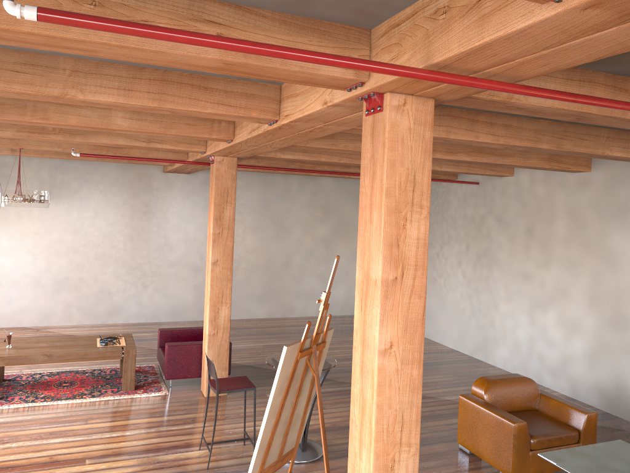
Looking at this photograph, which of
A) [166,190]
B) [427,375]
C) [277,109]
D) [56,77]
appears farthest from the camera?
[166,190]

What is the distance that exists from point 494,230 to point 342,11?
7.27 meters

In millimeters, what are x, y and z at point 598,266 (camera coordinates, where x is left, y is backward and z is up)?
(-3771, -7239, -731)

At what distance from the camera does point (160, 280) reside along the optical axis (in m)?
11.2

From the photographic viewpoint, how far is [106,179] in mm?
10828

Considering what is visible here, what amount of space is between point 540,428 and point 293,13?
468 centimetres

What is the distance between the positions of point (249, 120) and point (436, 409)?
4.62m

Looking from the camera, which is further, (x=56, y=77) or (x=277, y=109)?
(x=277, y=109)

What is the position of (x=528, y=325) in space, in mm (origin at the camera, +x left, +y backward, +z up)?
(-3271, -8362, -1750)

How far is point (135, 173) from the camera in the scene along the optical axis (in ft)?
36.2

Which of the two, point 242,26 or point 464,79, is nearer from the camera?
point 464,79

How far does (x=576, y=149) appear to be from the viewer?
5.33 m

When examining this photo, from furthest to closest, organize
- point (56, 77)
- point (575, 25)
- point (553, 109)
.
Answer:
point (56, 77) > point (553, 109) > point (575, 25)

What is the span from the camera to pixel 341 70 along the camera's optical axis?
2.76 meters

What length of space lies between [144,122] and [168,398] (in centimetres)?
360

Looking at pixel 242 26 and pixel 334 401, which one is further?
pixel 334 401

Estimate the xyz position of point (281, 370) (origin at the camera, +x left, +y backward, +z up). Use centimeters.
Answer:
(22, -353, -103)

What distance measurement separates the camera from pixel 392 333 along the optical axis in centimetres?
290

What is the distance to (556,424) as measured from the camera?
17.8 feet

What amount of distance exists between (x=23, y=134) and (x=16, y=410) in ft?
10.3

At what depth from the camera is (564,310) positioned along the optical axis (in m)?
7.73

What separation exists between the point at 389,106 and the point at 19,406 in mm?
5906

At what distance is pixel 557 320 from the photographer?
7842 millimetres
